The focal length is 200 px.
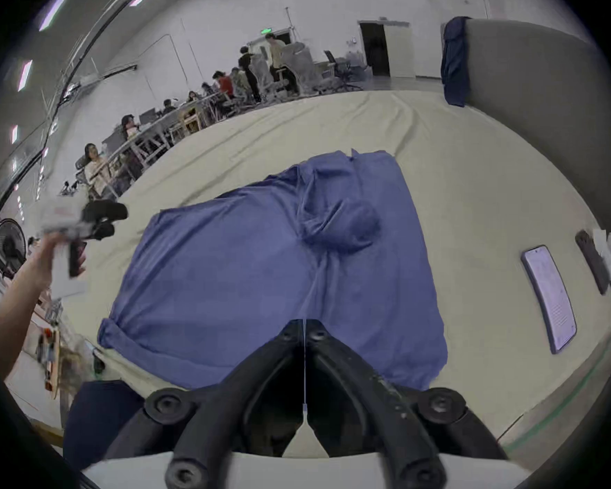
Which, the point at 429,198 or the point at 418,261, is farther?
the point at 429,198

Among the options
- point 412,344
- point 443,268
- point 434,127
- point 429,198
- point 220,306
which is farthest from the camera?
point 434,127

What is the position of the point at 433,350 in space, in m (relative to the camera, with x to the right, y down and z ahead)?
(0.128, 0.109, 0.153)

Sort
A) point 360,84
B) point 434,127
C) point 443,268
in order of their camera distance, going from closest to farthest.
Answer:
point 443,268 → point 434,127 → point 360,84

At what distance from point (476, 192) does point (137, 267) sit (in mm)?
711

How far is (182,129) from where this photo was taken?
3977mm

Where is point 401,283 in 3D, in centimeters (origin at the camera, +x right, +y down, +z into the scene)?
(11.1, 4.6, 20.9)

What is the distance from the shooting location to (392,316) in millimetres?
188

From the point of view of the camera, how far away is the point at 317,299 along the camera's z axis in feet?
0.72

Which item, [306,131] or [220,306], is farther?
[306,131]

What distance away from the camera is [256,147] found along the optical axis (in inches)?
22.40

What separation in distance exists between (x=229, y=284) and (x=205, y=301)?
44 millimetres

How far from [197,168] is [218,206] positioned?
34.4cm

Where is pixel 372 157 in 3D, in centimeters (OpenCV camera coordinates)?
(14.4, -18.5, 37.6)

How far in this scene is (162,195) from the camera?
54.7 cm

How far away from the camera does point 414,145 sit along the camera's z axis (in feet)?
1.29

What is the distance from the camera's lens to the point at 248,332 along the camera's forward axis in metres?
0.21

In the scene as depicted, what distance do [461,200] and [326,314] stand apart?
11.37 inches

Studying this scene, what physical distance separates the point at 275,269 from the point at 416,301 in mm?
182

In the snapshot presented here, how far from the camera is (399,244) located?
0.788 ft

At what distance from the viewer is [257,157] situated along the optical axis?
0.52 meters

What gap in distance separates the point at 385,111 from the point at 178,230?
2.537 feet

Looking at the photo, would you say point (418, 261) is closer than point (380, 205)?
Yes
